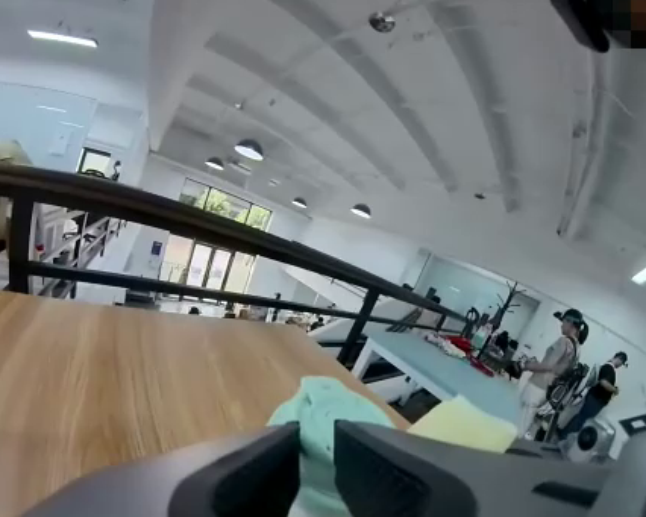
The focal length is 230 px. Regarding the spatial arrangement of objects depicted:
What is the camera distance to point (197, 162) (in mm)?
5725

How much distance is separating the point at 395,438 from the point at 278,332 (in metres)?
0.623

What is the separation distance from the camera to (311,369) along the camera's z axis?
510 mm

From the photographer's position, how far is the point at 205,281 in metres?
6.442

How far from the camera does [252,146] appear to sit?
3.568 meters

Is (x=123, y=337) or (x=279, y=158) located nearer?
(x=123, y=337)

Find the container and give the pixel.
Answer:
(320, 443)

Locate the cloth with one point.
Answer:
(460, 425)

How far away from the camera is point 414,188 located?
5.722 meters

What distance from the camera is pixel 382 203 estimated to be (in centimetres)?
632.4

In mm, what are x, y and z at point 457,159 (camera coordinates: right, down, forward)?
(2498, -1942, 3997)

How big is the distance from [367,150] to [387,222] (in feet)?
6.363

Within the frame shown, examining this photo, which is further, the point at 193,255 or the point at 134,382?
the point at 193,255

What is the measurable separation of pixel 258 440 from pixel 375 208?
22.091ft

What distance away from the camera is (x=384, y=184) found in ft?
20.333

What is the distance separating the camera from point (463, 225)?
4798mm

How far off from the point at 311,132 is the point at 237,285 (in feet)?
15.461

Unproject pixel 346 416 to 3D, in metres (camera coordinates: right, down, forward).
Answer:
(0.015, 0.093, 0.115)

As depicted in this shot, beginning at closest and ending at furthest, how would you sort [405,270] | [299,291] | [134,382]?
[134,382] < [405,270] < [299,291]
